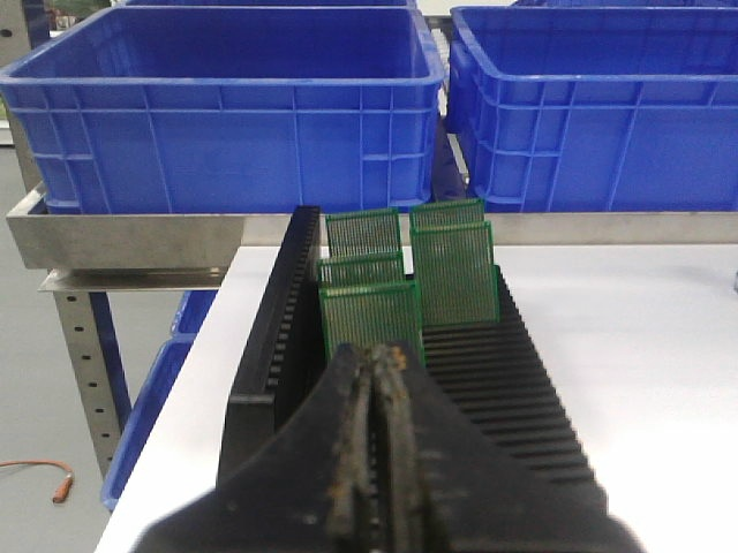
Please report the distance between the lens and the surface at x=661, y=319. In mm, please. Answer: 484 mm
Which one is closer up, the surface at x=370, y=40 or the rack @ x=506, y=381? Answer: The rack @ x=506, y=381
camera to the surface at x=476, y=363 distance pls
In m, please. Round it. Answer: 0.37 m
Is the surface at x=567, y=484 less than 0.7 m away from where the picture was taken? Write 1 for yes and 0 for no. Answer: 1
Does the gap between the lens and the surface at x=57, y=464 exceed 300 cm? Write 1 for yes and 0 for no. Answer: 0
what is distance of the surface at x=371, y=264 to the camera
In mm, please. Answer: 384 mm
